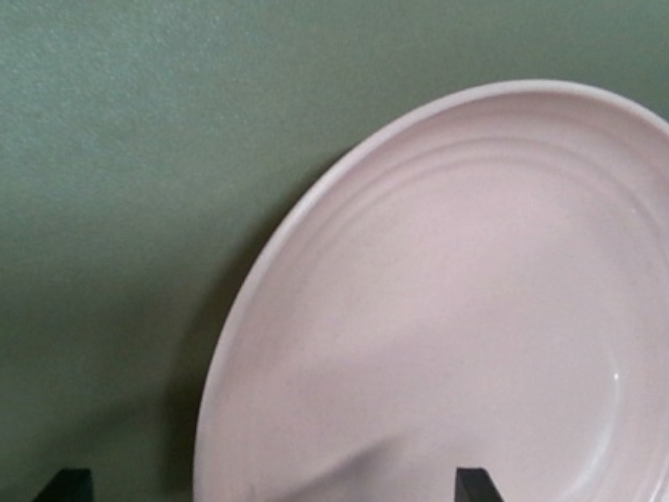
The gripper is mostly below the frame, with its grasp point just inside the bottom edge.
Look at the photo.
jaw alignment to the pink plate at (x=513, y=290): right 7.3 centimeters; up 4.6 centimeters
